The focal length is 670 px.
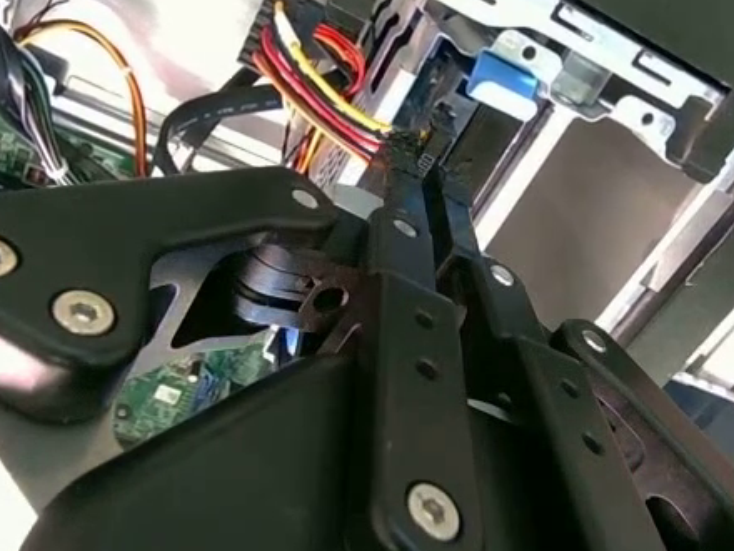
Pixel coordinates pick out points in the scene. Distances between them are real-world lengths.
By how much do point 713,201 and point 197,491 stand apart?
0.491 ft

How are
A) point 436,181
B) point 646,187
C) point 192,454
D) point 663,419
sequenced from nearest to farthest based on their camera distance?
point 192,454 → point 663,419 → point 436,181 → point 646,187

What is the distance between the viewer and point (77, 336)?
0.069 m

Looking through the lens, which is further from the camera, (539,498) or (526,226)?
(526,226)

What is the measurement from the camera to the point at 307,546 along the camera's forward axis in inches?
2.51

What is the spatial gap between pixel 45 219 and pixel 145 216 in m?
0.013

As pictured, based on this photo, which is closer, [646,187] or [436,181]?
[436,181]

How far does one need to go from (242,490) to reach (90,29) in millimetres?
261

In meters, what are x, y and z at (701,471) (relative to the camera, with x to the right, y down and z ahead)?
(0.048, 0.028, 0.095)

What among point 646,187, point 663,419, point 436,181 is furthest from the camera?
point 646,187

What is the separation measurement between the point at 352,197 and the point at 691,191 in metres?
0.102

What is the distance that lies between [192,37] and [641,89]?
0.686 ft

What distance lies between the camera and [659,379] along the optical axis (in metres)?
0.187

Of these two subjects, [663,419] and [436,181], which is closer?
[663,419]

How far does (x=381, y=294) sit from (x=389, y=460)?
3.0 centimetres

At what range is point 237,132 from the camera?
1.045 ft

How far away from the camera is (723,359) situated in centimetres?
42.0

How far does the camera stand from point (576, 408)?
0.293 ft

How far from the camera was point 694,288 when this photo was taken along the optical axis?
0.561 ft

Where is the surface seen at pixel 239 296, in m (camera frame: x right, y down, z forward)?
(-0.021, 0.003, 0.111)

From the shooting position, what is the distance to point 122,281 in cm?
7.8

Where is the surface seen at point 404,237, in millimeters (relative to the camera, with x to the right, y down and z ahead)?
(7, -7, 122)

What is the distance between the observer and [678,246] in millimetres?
172
